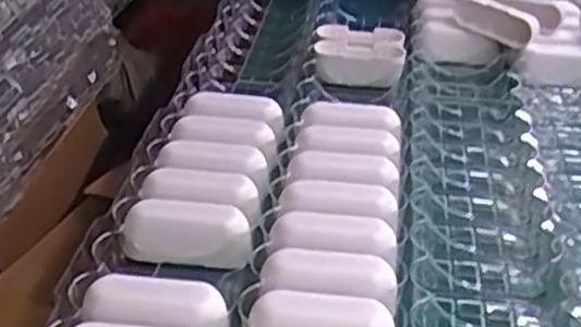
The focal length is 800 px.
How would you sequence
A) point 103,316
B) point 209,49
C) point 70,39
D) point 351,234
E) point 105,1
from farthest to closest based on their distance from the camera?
point 105,1 > point 70,39 > point 209,49 > point 351,234 > point 103,316

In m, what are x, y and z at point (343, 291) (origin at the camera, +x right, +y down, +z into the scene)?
(0.024, 0.057, 0.358)

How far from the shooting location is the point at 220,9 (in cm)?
64.9

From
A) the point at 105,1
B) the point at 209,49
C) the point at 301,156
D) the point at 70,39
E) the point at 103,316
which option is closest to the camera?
the point at 103,316

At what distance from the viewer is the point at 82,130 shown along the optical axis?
4.504 ft

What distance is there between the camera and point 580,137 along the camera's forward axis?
0.527 meters

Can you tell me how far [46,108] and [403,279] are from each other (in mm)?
827

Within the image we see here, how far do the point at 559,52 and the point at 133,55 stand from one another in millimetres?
1198

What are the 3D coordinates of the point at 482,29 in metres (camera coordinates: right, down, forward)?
(0.147, -0.102, 0.613)

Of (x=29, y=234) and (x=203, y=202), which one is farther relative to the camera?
(x=29, y=234)

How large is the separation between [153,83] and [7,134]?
2.215ft

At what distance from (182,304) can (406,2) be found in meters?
0.422

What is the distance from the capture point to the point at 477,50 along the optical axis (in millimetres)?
621

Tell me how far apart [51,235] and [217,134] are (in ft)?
1.866

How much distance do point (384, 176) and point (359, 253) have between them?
0.076 metres

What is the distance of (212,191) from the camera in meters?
0.424

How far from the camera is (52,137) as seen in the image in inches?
42.81

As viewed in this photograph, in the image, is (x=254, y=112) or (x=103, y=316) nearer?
(x=103, y=316)

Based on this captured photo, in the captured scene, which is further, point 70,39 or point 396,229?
point 70,39

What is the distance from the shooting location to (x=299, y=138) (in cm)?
48.5

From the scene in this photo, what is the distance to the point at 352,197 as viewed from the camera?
1.391ft

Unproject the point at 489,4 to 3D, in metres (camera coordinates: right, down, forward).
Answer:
(0.157, -0.125, 0.627)

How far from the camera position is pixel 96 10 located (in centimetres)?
127.6
